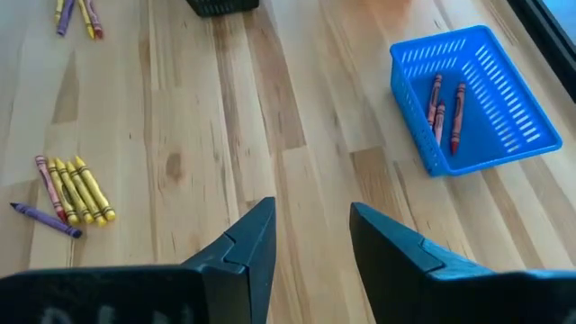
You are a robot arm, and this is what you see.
does the spot at (244,20) exceed 180 mm in distance from the camera Yes
does the spot at (127,122) exceed 600 mm in distance from the camera No
does the spot at (179,112) exceed 700 mm in distance from the camera No
does the spot at (294,283) exceed 200 mm in distance from the camera Yes
does the spot at (253,184) exceed 600 mm in distance from the camera No
does the spot at (434,139) exceed 700 mm in distance from the camera No
